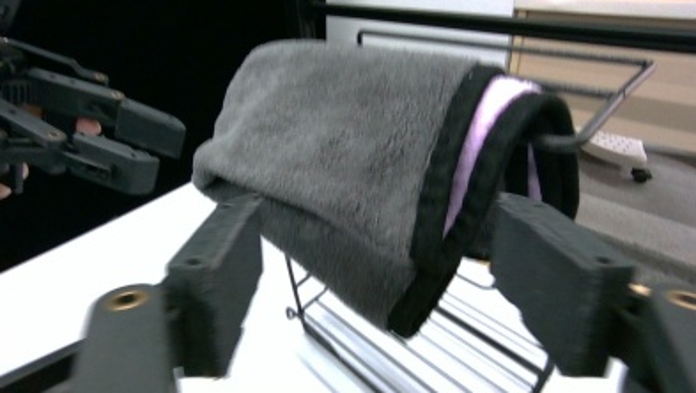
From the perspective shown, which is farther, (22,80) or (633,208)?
(633,208)

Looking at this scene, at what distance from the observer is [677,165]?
1613mm

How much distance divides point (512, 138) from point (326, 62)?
0.091 m

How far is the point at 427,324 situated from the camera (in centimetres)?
38.3

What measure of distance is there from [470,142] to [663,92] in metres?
1.331

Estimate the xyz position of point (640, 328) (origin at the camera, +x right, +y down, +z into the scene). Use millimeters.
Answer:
(49, 22, 65)

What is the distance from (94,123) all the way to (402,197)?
222mm

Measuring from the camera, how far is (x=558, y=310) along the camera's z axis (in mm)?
76

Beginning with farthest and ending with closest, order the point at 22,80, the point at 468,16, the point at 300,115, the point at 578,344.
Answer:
1. the point at 468,16
2. the point at 22,80
3. the point at 300,115
4. the point at 578,344

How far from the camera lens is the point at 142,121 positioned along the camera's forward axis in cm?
24.0

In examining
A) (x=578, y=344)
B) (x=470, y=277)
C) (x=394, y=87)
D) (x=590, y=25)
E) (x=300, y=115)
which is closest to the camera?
(x=578, y=344)

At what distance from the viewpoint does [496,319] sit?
1.253 feet

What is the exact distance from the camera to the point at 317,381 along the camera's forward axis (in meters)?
0.345

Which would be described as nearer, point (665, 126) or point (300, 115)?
point (300, 115)

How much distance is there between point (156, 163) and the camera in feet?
0.697

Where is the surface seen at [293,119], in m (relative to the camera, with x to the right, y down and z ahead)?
(-0.025, -0.036, 0.178)

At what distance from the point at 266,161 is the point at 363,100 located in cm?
5.3

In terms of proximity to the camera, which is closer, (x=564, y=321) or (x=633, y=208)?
(x=564, y=321)

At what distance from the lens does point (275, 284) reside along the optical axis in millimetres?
442

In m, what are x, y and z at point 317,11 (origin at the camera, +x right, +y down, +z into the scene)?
(-0.110, -0.676, 1.392)

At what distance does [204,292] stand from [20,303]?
0.529m

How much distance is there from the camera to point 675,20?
0.982 metres

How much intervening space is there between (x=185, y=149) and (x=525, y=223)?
5.137 feet
